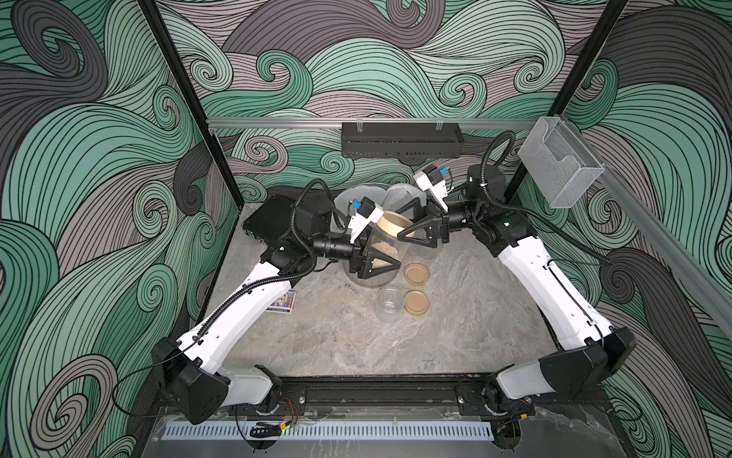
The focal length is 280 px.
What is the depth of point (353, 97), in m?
0.913
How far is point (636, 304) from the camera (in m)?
0.686
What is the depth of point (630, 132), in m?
0.699
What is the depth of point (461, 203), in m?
0.570
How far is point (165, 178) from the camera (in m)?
0.807
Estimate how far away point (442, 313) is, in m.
0.916
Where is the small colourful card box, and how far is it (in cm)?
(285, 305), 91.1 cm
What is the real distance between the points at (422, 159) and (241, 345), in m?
0.924
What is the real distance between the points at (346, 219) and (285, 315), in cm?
52.0
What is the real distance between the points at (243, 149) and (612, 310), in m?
1.297
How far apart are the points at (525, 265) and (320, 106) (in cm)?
79.8
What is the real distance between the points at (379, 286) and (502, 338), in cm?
41.1
